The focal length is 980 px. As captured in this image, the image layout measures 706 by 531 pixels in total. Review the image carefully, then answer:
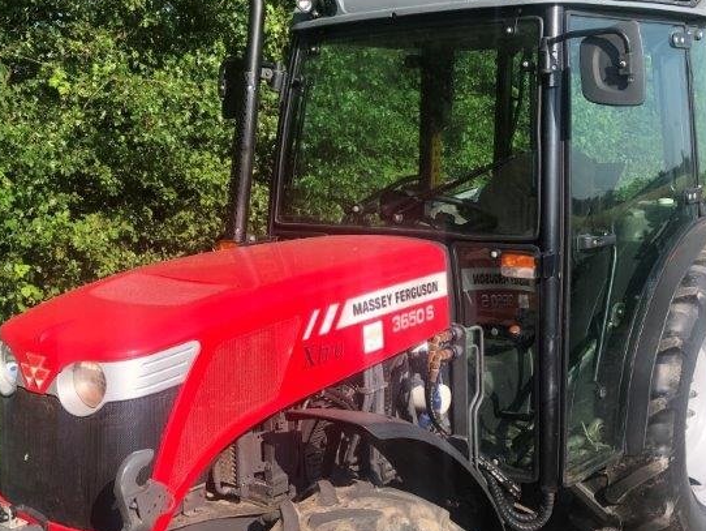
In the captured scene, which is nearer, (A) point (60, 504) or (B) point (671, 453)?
(A) point (60, 504)

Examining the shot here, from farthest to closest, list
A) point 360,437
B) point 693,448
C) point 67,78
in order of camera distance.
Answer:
point 67,78
point 693,448
point 360,437

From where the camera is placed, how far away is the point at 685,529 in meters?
3.76

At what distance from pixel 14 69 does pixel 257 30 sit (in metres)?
3.17

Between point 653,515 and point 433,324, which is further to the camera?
point 653,515

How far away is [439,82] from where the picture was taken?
11.4 feet

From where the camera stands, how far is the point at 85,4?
6.10 m

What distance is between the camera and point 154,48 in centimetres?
644

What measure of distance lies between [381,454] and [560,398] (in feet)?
2.48

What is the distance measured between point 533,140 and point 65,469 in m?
1.77

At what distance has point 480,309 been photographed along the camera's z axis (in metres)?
3.35

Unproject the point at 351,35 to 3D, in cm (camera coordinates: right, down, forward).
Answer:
(-1, -81, 351)

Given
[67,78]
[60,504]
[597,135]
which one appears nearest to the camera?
[60,504]

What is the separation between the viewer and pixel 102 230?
20.0 feet

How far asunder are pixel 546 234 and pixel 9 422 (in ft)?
5.64

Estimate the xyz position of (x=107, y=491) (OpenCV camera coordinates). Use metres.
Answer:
(-0.58, 0.53, 2.28)

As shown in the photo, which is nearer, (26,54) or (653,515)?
(653,515)

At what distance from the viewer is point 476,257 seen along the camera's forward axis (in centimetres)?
329

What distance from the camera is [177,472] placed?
2.33 meters

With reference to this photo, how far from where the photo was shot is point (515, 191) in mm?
3260

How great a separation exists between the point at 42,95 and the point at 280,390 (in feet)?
13.2

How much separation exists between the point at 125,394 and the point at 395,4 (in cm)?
176

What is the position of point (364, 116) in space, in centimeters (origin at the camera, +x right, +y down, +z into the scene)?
(4, -55, 365)
